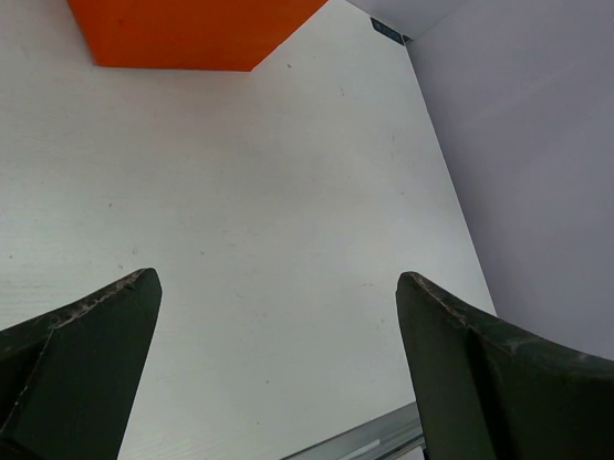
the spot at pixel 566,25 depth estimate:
0.775 meters
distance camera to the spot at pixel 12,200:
0.319 meters
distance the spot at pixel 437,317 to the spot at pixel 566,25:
0.880 meters
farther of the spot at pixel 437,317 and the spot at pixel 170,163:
The spot at pixel 170,163
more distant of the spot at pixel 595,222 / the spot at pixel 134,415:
The spot at pixel 595,222
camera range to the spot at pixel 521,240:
0.822 meters
